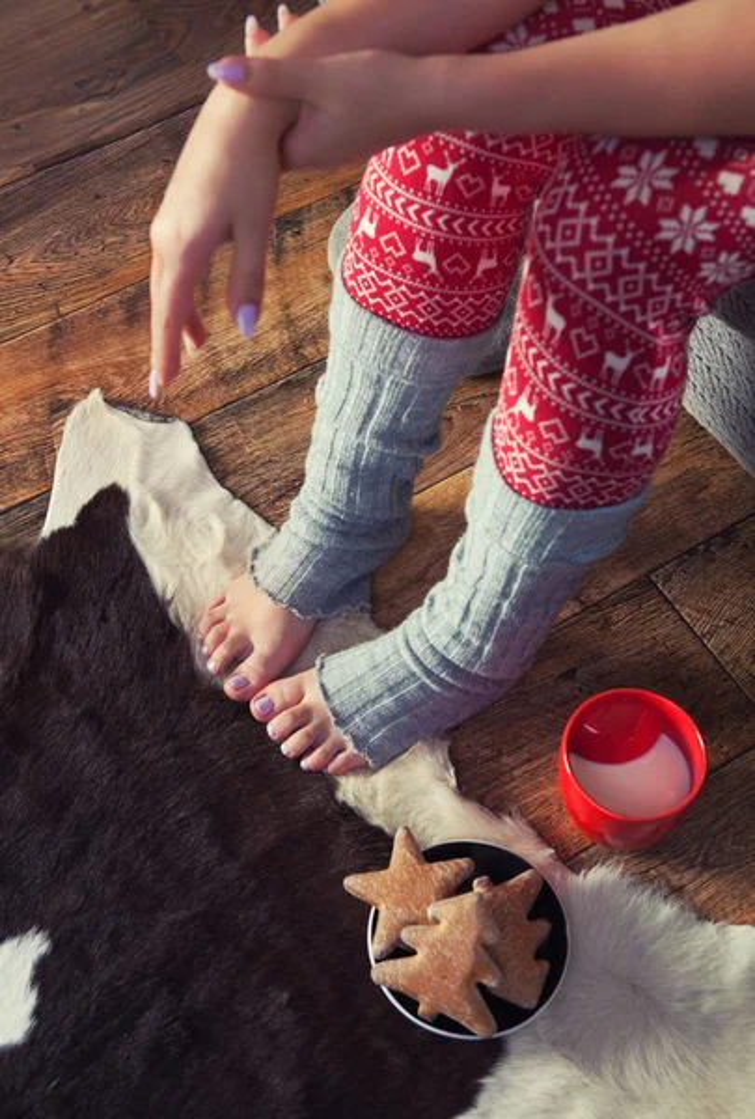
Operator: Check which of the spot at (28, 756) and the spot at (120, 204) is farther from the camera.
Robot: The spot at (120, 204).
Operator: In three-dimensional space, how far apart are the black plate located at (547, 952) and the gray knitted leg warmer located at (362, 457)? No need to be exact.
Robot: Looks like 0.4m.
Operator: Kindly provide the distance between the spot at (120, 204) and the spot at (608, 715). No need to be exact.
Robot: I'd say 0.8m.
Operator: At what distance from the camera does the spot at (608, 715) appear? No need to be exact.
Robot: I'd say 1.5m.
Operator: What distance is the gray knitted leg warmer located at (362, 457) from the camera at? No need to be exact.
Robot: The gray knitted leg warmer located at (362, 457) sits about 1.4m away.
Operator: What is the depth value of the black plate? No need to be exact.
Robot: It's about 1.4m away.
